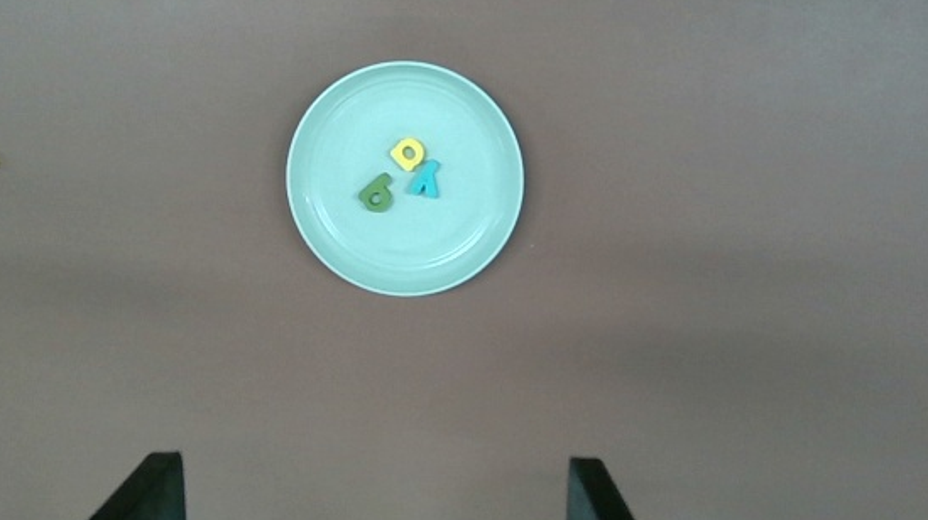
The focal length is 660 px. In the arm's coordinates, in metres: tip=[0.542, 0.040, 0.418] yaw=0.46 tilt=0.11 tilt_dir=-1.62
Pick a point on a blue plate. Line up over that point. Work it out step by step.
Blue plate: pixel (442, 223)
Where the gripper would land: (434, 200)
Offset right in the picture ≈ 0.006 m
Offset up in the picture ≈ -0.021 m
Picture right, in the arm's axes = (cos(yaw), sin(yaw)) = (cos(0.46), sin(0.46)) = (0.896, 0.444)
Picture up, in the arm's axes = (-sin(yaw), cos(yaw)) = (-0.444, 0.896)
Move = offset right × picture right + offset up × picture up = 0.006 × (0.896, 0.444) + (-0.021) × (-0.444, 0.896) = (0.015, -0.016) m
Goal = tip + move = (0.542, 0.040) + (0.015, -0.016) = (0.557, 0.024) m
Distance to move = √(0.015² + (-0.016)²) = 0.022 m
Lined up before moving (within 0.02 m)? 0.022 ≥ 0.02, so no
